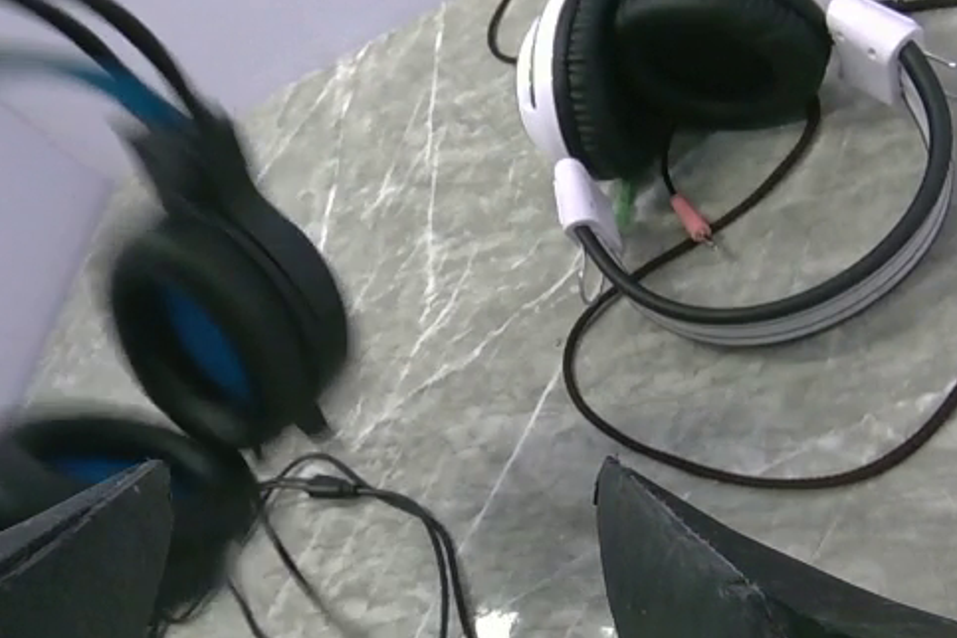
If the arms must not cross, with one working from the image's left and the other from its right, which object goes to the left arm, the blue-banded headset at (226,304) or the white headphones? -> The blue-banded headset
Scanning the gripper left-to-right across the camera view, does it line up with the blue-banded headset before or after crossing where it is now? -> Before
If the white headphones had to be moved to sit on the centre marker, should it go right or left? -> Left
